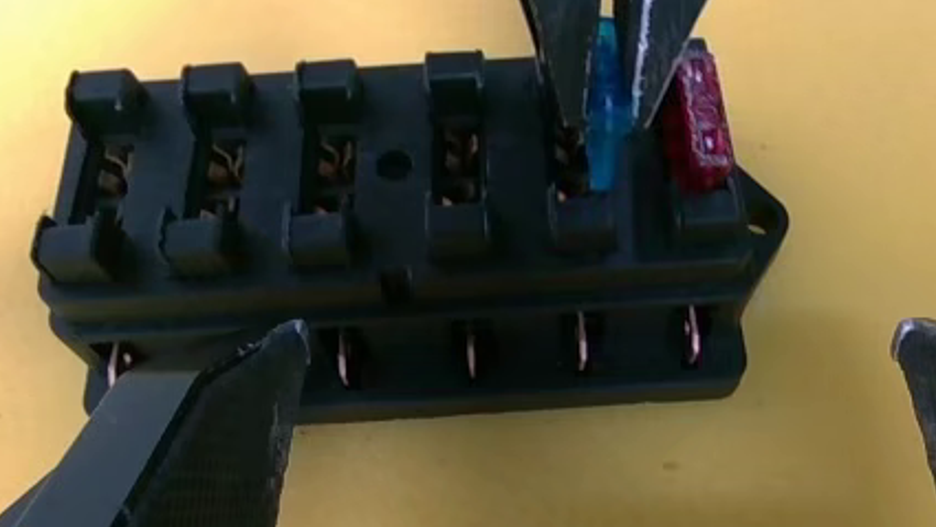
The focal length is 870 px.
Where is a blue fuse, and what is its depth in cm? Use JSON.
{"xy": [606, 95], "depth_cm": 9.7}
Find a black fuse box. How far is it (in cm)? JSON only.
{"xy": [401, 206], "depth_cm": 11.2}
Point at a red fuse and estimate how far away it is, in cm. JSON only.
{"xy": [694, 117], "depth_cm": 10.6}
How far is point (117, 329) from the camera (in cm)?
11.2
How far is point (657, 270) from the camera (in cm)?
10.7
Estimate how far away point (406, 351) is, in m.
0.122
